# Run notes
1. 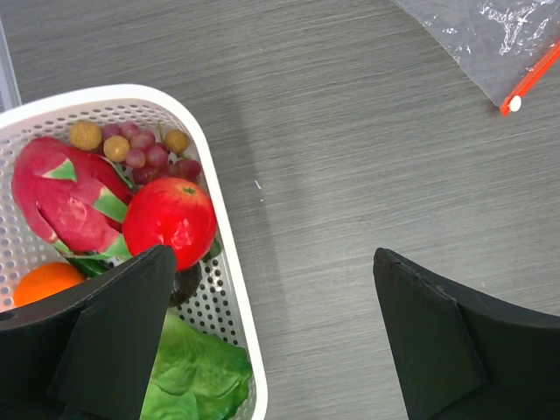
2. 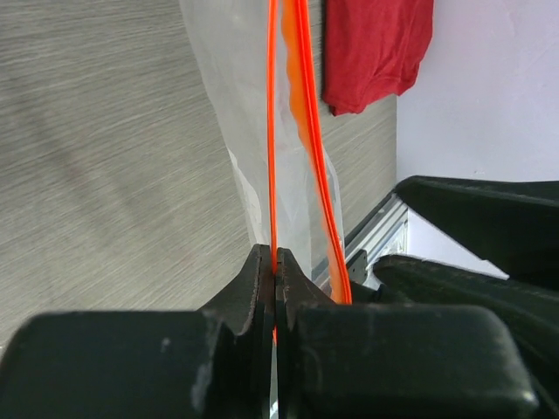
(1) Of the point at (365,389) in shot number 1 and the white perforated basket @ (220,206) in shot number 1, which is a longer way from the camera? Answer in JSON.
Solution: {"estimate": "point at (365,389) in shot number 1"}
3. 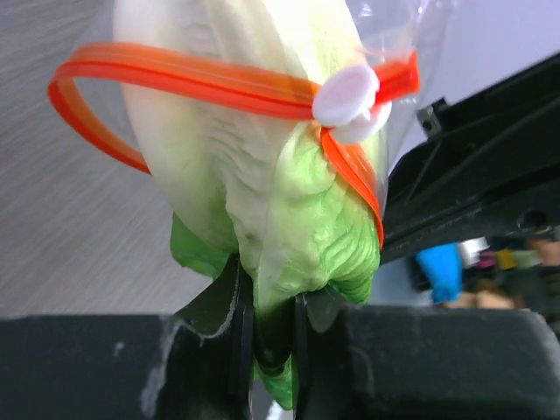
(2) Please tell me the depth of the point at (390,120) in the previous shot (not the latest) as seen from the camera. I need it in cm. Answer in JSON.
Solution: {"estimate_cm": 61.4}
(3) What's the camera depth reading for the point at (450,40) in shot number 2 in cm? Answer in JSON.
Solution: {"estimate_cm": 54.8}
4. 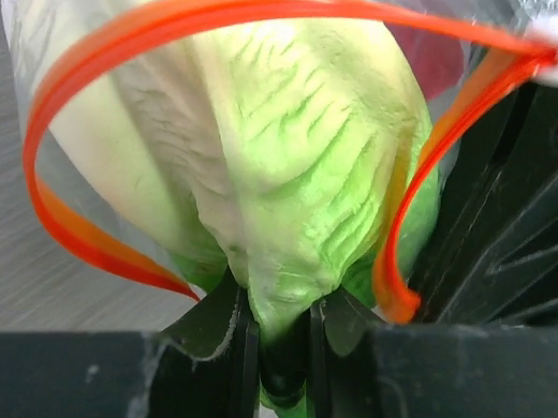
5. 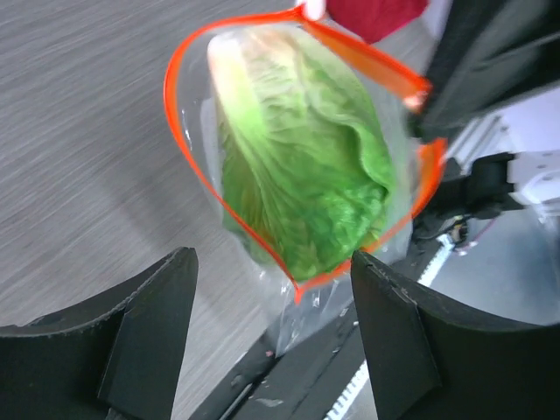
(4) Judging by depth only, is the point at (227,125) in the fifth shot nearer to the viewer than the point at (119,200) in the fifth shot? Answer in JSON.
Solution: {"estimate": true}
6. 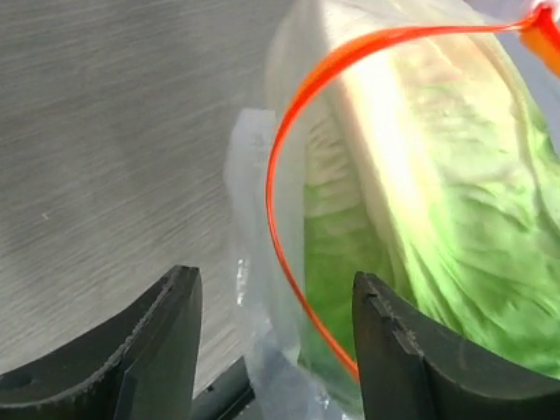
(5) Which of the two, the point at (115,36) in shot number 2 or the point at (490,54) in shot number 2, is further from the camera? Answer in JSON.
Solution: {"estimate": "point at (490,54) in shot number 2"}
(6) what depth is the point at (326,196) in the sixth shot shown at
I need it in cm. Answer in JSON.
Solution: {"estimate_cm": 16.8}
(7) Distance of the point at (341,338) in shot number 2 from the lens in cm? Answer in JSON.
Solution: {"estimate_cm": 3.2}
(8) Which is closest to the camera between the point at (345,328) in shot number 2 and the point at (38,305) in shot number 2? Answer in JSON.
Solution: {"estimate": "point at (345,328) in shot number 2"}
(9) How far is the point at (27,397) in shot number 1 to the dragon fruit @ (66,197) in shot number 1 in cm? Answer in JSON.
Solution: {"estimate_cm": 26.9}
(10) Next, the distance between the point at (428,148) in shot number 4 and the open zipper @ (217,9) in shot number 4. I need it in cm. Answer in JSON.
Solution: {"estimate_cm": 5.6}
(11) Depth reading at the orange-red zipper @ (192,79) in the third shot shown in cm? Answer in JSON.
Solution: {"estimate_cm": 7.8}
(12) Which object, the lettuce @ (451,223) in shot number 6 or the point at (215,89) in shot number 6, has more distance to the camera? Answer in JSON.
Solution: {"estimate": "point at (215,89) in shot number 6"}
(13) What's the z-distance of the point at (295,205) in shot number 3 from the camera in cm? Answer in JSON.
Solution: {"estimate_cm": 8.4}
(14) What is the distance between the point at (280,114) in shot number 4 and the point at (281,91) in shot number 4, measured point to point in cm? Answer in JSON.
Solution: {"estimate_cm": 0.4}
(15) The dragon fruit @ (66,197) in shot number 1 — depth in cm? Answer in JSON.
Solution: {"estimate_cm": 29.2}
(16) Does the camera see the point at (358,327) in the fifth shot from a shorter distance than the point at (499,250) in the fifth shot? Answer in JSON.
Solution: {"estimate": true}
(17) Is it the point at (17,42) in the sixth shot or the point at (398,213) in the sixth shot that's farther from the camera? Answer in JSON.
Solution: {"estimate": "point at (17,42) in the sixth shot"}
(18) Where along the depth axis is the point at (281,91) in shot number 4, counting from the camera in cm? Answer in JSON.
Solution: {"estimate_cm": 8.4}
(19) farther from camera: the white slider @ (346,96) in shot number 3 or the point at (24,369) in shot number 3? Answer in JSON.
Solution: {"estimate": "white slider @ (346,96) in shot number 3"}
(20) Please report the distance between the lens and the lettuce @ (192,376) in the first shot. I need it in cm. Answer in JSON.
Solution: {"estimate_cm": 29.4}
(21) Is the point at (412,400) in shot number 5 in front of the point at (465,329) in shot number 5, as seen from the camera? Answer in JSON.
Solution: {"estimate": false}
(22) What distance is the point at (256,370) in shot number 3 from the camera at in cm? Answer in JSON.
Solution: {"estimate_cm": 10.5}
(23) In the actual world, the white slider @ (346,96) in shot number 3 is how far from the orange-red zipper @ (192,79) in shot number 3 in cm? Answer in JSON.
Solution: {"estimate_cm": 3.5}
